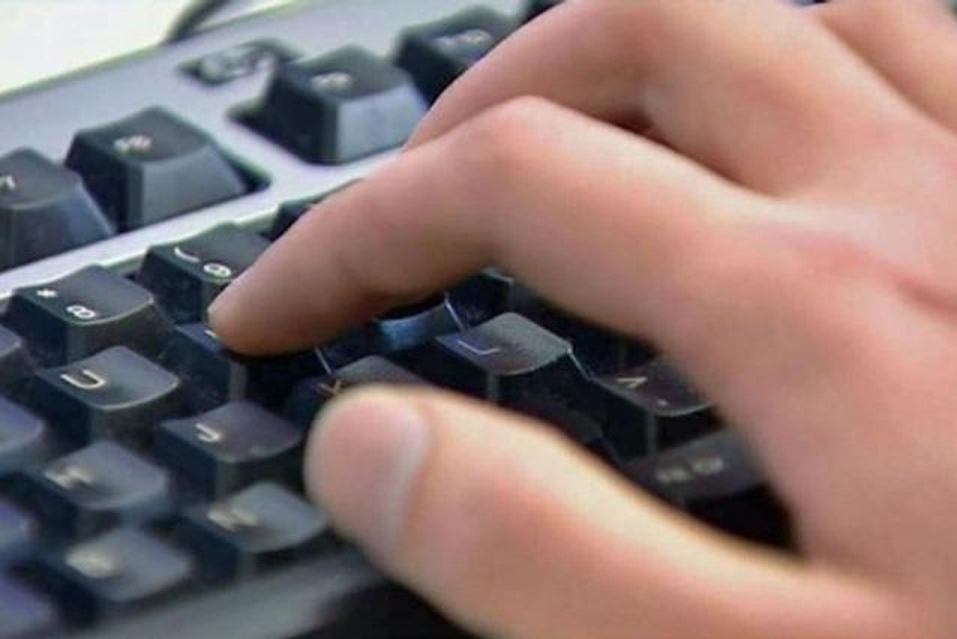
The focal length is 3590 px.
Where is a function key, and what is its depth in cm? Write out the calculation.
Pixel: (153, 168)
Opposite edges: (66, 159), (245, 180)
Size in pixels = sqrt((245 - 66)^2 + (180 - 159)^2) = 180 px
True size ≈ 1.9 cm
Depth = focal length * true size / size in pixels = 3590 * 1.9 / 180 = 37.9 cm
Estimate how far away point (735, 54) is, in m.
0.356
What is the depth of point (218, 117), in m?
0.395
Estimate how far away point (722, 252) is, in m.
0.327
